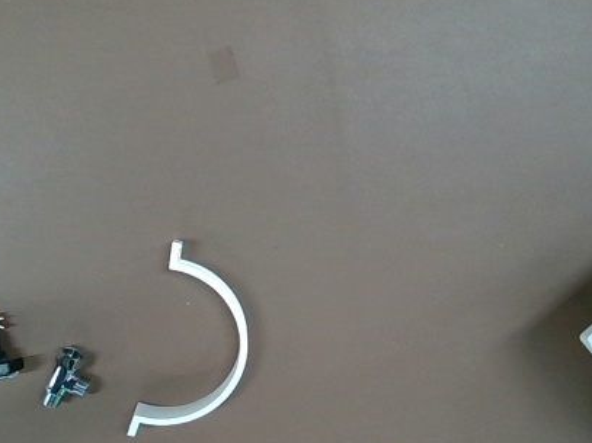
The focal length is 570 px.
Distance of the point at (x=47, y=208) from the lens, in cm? 51.1 cm.
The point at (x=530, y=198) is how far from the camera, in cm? 56.1 cm.
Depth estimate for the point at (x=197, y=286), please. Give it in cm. 53.3 cm.
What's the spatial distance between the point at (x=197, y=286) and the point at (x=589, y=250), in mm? 384 mm.
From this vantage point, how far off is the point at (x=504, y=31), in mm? 544 mm.
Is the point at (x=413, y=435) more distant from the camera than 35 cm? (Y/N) Y.
